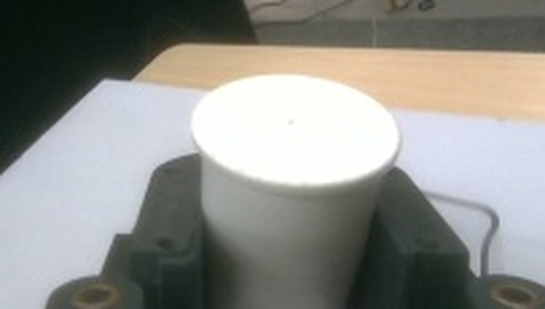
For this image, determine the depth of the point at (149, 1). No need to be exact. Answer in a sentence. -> The point at (149, 1) lies at roughly 1.3 meters from the camera.
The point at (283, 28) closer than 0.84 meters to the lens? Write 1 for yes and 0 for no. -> 0
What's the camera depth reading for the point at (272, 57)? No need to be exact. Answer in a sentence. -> Measured from the camera, the point at (272, 57) is 0.6 meters away.
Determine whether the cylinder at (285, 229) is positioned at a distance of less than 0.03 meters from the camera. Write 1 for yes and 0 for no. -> 0
